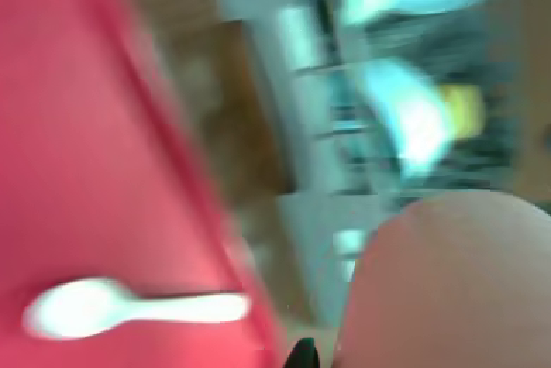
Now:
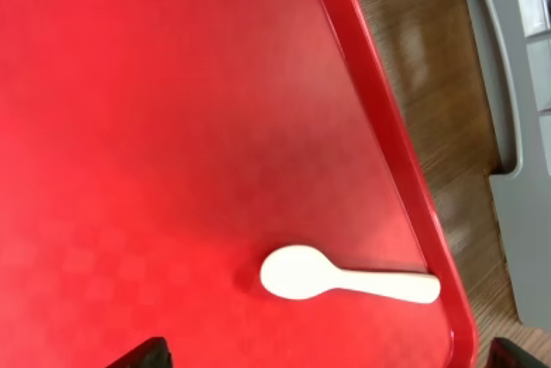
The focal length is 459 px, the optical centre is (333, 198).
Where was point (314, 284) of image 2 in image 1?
[101, 319]
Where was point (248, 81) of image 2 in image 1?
[8, 105]
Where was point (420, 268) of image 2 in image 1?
[219, 288]
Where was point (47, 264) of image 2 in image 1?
out of view
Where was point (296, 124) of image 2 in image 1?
[71, 151]
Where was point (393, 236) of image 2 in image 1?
[188, 259]
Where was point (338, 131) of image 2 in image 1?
[121, 158]
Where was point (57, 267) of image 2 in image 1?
out of view
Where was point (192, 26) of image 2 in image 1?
out of view
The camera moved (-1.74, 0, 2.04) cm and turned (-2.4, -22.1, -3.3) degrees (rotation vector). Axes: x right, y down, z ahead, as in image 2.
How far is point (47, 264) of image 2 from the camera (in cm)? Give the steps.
Same point in image 1: out of view, so can't triangulate
Depth by eye ≈ 21.2 cm
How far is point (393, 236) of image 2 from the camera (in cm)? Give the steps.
Same point in image 1: (188, 259)
Lens distortion: small
Without the rotation = (188, 259) rotated by (2.4, 22.1, 3.3) degrees = (367, 234)
Shift in x = 367 - 393 = -26 px
Pixels from centre = 367 - 333 = 34 px
Depth = (focal length × move right - pixels from centre × move ahead) / shift = (459 × (-1.74) - 34 × 2.04) / (-26) = (-798.66 - 69.36) / (-26) = -868.02 / (-26) = 33.4 cm
